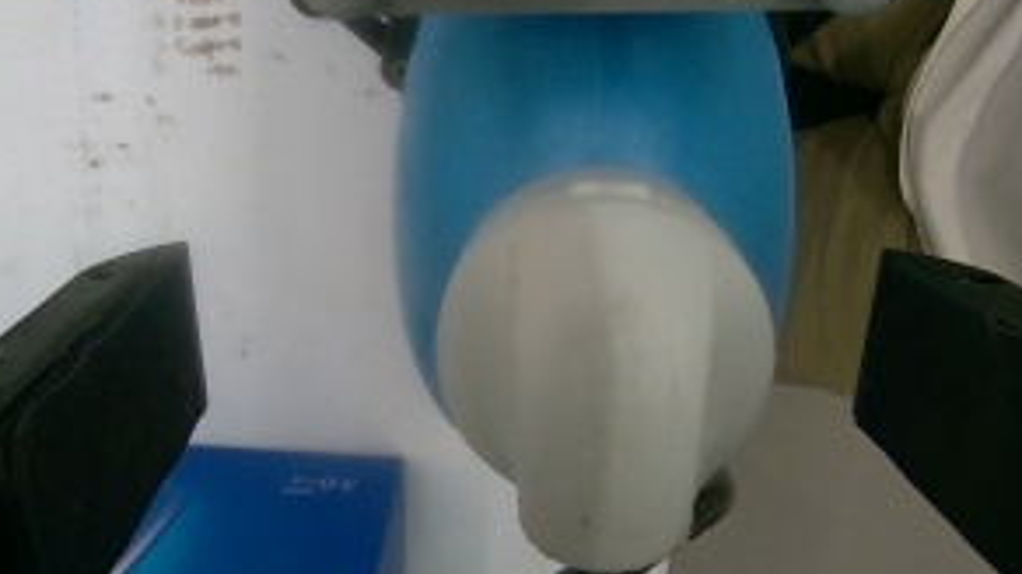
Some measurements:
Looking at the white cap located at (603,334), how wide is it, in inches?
1.3 in
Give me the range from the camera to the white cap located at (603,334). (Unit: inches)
2.7 in
